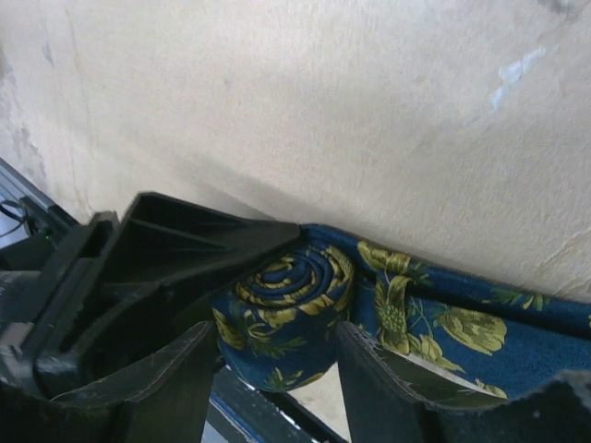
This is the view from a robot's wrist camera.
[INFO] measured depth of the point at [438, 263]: 16.3 centimetres
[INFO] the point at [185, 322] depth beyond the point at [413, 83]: 2.2 centimetres
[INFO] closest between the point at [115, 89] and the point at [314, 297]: The point at [314, 297]
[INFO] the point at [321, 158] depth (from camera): 18.0 centimetres
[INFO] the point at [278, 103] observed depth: 18.3 centimetres
